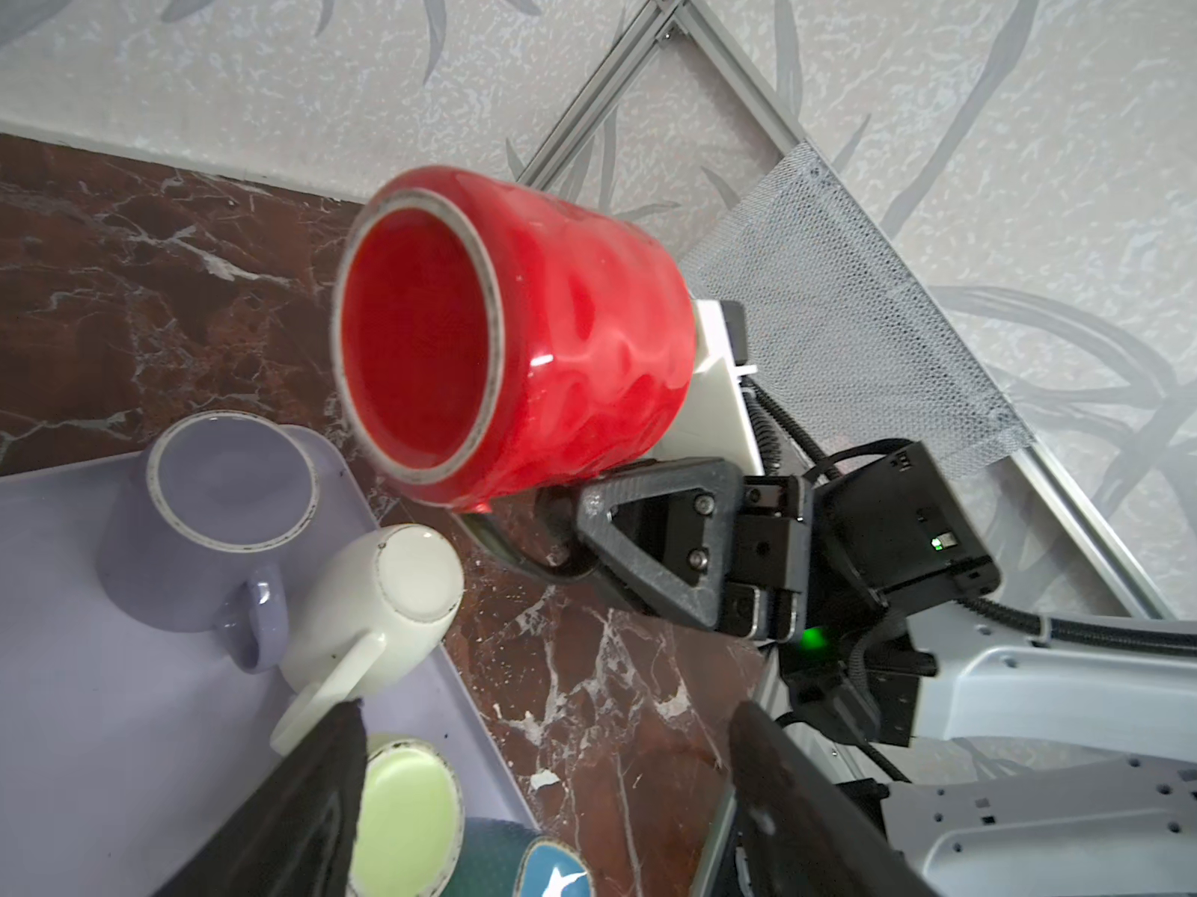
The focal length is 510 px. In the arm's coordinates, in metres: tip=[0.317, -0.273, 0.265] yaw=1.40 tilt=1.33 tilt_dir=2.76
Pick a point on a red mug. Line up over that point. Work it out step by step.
Red mug: at (514, 322)
Going straight down, the gripper lands at: (193, 892)
Gap right in the picture: about -0.035 m (measured parallel to the ground, though from here the point appears right of the landing spot)
Gap up in the picture: about 0.061 m
Picture right, in the arm's axes = (cos(yaw), sin(yaw)) = (cos(1.40), sin(1.40)) = (0.170, 0.985)
Picture up, in the arm's axes = (-sin(yaw), cos(yaw)) = (-0.985, 0.170)
Move = gap right * picture right + gap up * picture up = -0.035 * (0.170, 0.985) + 0.061 * (-0.985, 0.170) = (-0.066, -0.024) m
Target = tip + move = (0.317, -0.273) + (-0.066, -0.024) = (0.251, -0.297) m
Distance to move = sqrt((-0.066)^2 + (-0.024)^2) = 0.070 m
Lined up to begin with (within 0.02 m)? 0.070 >= 0.02, so no
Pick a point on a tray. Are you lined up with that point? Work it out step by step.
Tray: at (55, 749)
Going straight down, the gripper lands at: (193, 892)
Gap right in the picture: about -0.075 m
Gap up in the picture: about 0.041 m
Picture right, in the arm's axes = (cos(yaw), sin(yaw)) = (cos(1.40), sin(1.40)) = (0.170, 0.985)
Picture up, in the arm's axes = (-sin(yaw), cos(yaw)) = (-0.985, 0.170)
Move = gap right * picture right + gap up * picture up = -0.075 * (0.170, 0.985) + 0.041 * (-0.985, 0.170) = (-0.053, -0.067) m
Target = tip + move = (0.317, -0.273) + (-0.053, -0.067) = (0.264, -0.340) m
Distance to move = sqrt((-0.053)^2 + (-0.067)^2) = 0.085 m
Lined up (within 0.02 m)? 0.085 >= 0.02, so no
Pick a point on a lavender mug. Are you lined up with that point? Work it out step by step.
Lavender mug: at (215, 506)
Going straight down, the gripper lands at: (193, 892)
Gap right in the picture: about -0.067 m (measured parallel to the ground, though from here the point appears right of the landing spot)
Gap up in the picture: about 0.117 m
Picture right, in the arm's axes = (cos(yaw), sin(yaw)) = (cos(1.40), sin(1.40)) = (0.170, 0.985)
Picture up, in the arm's axes = (-sin(yaw), cos(yaw)) = (-0.985, 0.170)
Move = gap right * picture right + gap up * picture up = -0.067 * (0.170, 0.985) + 0.117 * (-0.985, 0.170) = (-0.127, -0.046) m
Target = tip + move = (0.317, -0.273) + (-0.127, -0.046) = (0.190, -0.319) m
Distance to move = sqrt((-0.127)^2 + (-0.046)^2) = 0.135 m
Lined up (within 0.02 m)? 0.135 >= 0.02, so no
